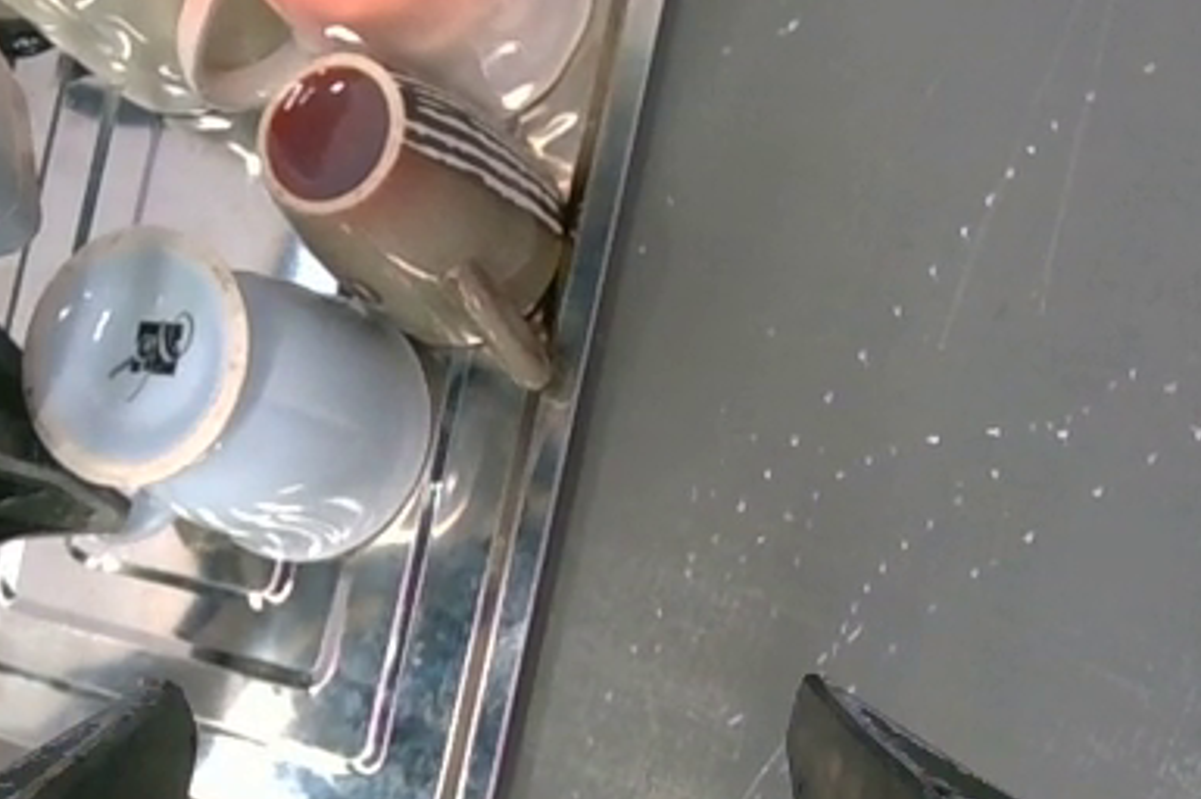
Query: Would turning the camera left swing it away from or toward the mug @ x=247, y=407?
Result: Toward
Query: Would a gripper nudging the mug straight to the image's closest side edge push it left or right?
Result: Left
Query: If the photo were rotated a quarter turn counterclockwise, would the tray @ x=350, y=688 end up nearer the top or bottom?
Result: Bottom
